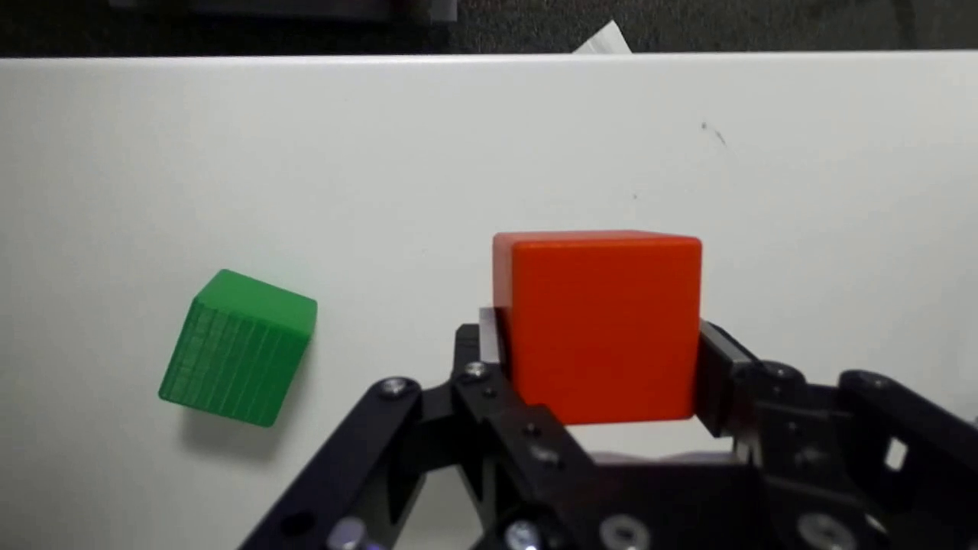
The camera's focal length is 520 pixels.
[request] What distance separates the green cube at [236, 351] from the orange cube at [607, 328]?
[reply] 16 cm
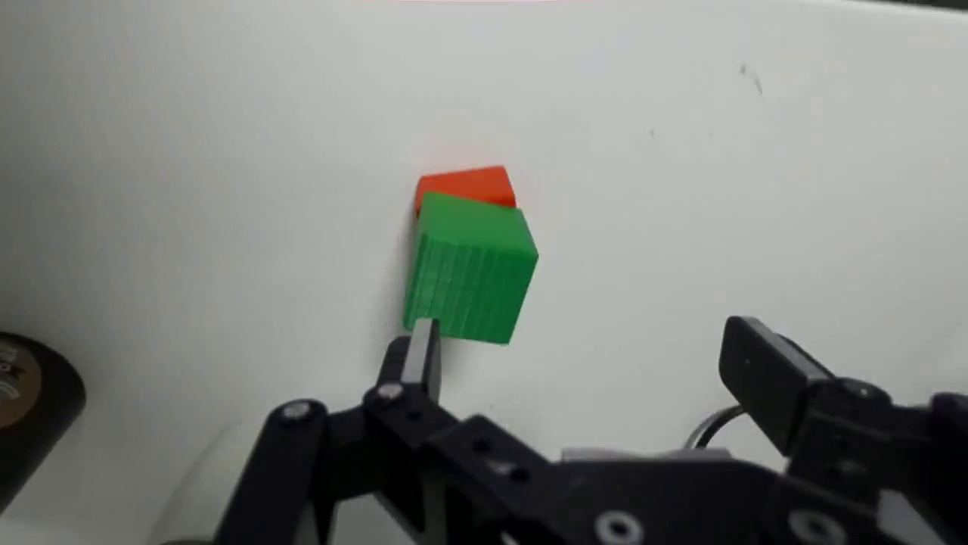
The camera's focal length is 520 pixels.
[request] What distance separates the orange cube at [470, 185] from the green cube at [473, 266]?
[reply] 7 cm
